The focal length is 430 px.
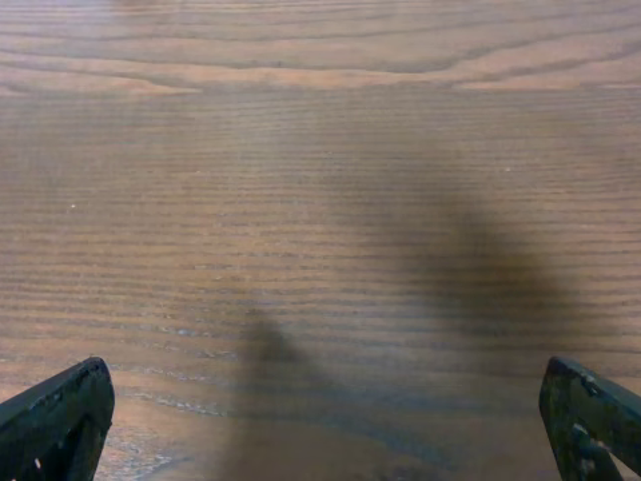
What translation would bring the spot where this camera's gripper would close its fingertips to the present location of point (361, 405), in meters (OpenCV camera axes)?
(0.015, 0.023, 0.056)

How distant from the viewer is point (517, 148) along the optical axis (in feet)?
0.684

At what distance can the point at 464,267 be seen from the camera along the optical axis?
0.177 metres

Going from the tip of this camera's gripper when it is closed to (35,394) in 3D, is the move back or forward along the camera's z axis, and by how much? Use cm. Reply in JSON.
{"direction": "back", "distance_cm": 2.0}

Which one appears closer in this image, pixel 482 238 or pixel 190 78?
pixel 482 238

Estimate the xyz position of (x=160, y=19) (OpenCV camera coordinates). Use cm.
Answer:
(-10.4, -14.5, 28.1)

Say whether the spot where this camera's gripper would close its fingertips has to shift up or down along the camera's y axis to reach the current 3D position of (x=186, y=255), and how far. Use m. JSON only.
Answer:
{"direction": "up", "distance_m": 0.028}

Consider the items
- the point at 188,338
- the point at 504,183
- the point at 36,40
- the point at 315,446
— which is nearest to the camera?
the point at 315,446

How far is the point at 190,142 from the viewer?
0.724 ft

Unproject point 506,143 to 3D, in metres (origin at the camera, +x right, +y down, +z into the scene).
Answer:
(0.091, -0.047, 0.210)

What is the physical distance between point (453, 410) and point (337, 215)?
3.57 inches

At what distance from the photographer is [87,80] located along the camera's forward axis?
0.823ft

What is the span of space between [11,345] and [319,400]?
123mm

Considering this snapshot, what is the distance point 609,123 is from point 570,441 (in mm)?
187

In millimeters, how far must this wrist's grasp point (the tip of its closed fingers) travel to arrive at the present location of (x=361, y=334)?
71

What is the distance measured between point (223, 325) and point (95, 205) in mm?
91

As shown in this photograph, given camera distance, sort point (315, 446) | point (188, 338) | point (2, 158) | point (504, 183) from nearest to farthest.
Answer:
1. point (315, 446)
2. point (188, 338)
3. point (504, 183)
4. point (2, 158)

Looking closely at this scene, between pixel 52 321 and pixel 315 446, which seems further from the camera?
pixel 52 321

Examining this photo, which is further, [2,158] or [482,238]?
[2,158]

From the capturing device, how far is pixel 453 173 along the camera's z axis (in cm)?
20.2

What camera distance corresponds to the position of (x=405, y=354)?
0.159 m

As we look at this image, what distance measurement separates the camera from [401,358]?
15.8cm

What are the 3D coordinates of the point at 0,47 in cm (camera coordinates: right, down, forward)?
(-20.4, -12.3, 27.3)

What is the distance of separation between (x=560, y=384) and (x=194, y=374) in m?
0.120

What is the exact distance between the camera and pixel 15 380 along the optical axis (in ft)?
0.526

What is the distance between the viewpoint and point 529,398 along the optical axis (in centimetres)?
14.9

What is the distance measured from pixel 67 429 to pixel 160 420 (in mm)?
76
